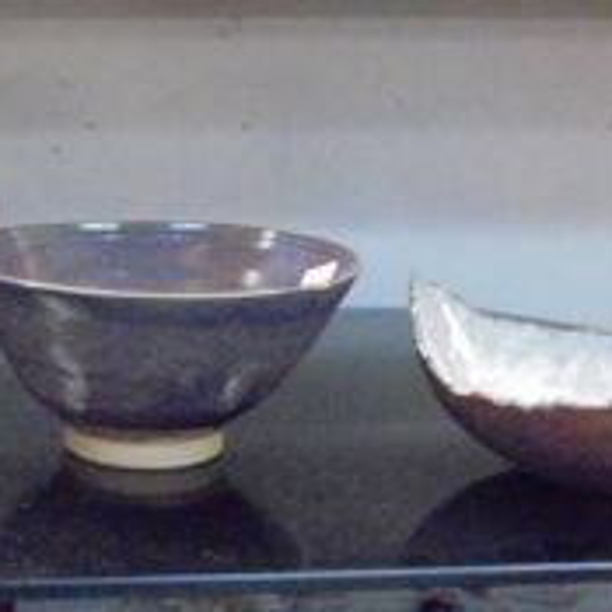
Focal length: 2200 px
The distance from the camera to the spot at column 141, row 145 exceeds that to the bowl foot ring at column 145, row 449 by 30 centimeters.
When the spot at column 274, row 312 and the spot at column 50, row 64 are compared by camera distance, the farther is the spot at column 50, row 64.
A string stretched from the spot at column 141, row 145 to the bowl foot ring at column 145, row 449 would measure 33 centimeters.
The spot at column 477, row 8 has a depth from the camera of 117 centimeters.
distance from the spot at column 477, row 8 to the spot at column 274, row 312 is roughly 40 centimeters
